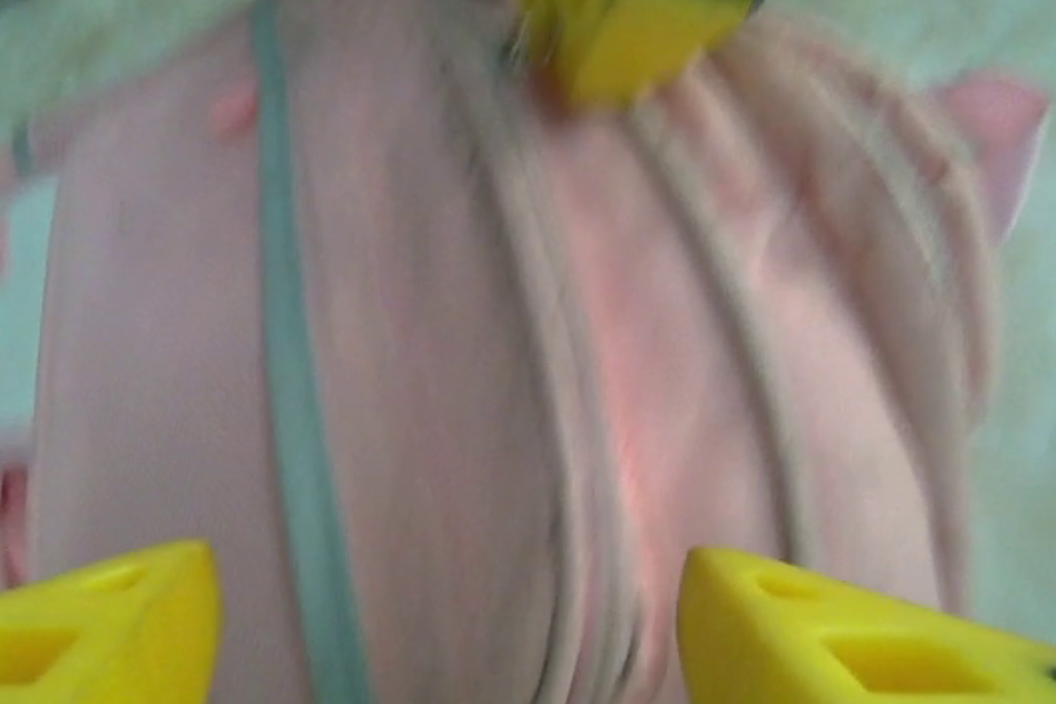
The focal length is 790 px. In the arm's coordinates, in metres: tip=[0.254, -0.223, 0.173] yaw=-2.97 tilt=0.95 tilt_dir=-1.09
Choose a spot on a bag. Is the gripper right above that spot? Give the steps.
Bag: at (458, 348)
Spot straight below the gripper: (548, 608)
Offset right in the picture ≈ -0.016 m
Offset up in the picture ≈ 0.048 m
Picture right, in the arm's axes = (cos(yaw), sin(yaw)) = (cos(-2.97), sin(-2.97)) = (-0.985, -0.171)
Picture up, in the arm's axes = (-sin(yaw), cos(yaw)) = (0.171, -0.985)
Move = offset right * picture right + offset up * picture up = -0.016 * (-0.985, -0.171) + 0.048 * (0.171, -0.985) = (0.024, -0.045) m
Goal = tip + move = (0.254, -0.223) + (0.024, -0.045) = (0.278, -0.268) m
Length of the move = sqrt(0.024^2 + (-0.045)^2) = 0.051 m
Lined up (within 0.02 m)? 0.051 >= 0.02, so no
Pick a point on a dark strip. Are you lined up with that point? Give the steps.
Dark strip: at (316, 531)
Spot straight below the gripper: (548, 608)
Offset right in the picture ≈ -0.047 m
Offset up in the picture ≈ 0.015 m
Picture right, in the arm's axes = (cos(yaw), sin(yaw)) = (cos(-2.97), sin(-2.97)) = (-0.985, -0.171)
Picture up, in the arm's axes = (-sin(yaw), cos(yaw)) = (0.171, -0.985)
Move = offset right * picture right + offset up * picture up = -0.047 * (-0.985, -0.171) + 0.015 * (0.171, -0.985) = (0.049, -0.007) m
Goal = tip + move = (0.254, -0.223) + (0.049, -0.007) = (0.303, -0.230) m
Length of the move = sqrt(0.049^2 + (-0.007)^2) = 0.049 m
Lined up (within 0.02 m)? 0.049 >= 0.02, so no
